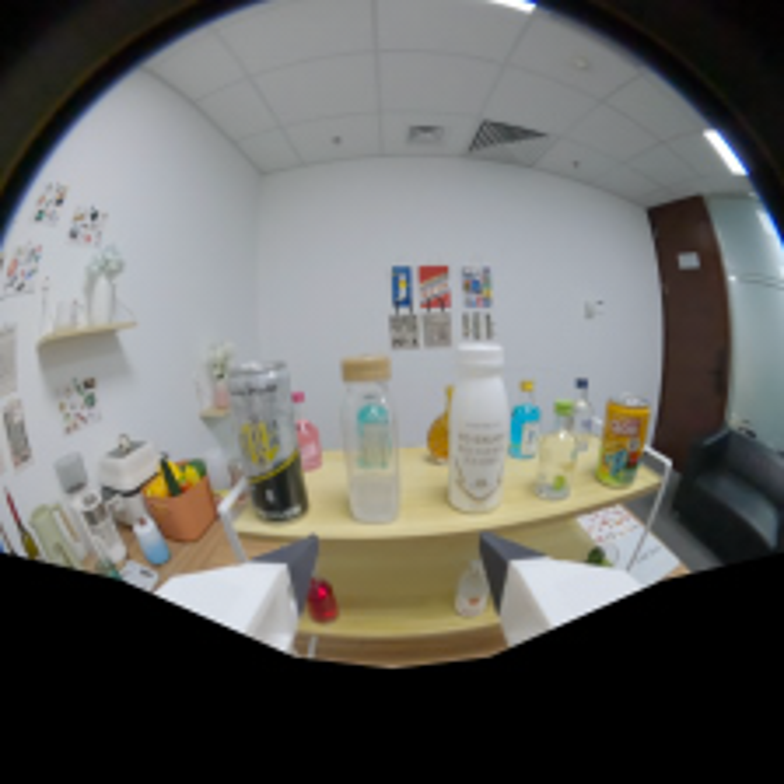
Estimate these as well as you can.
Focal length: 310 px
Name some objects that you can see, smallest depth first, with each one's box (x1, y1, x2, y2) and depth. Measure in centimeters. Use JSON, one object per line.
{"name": "clear glass bottle", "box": [228, 360, 308, 525], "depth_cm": 22.4}
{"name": "clear glass bottle", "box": [343, 354, 399, 522], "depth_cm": 23.6}
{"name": "white bottle", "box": [448, 343, 511, 511], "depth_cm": 23.8}
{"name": "yellow drink can", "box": [595, 392, 651, 486], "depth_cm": 24.0}
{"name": "clear glass bottle", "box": [536, 399, 578, 500], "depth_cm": 25.2}
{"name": "white bottle", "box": [455, 560, 490, 616], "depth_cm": 28.4}
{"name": "clear glass bottle", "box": [574, 378, 595, 452], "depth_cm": 34.6}
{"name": "clear glass bottle", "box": [508, 382, 542, 458], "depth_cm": 34.8}
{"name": "clear glass bottle", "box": [427, 385, 452, 466], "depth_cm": 36.1}
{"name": "pink bottle", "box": [290, 392, 322, 472], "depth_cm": 36.4}
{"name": "orange basket", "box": [144, 476, 217, 542], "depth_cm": 59.8}

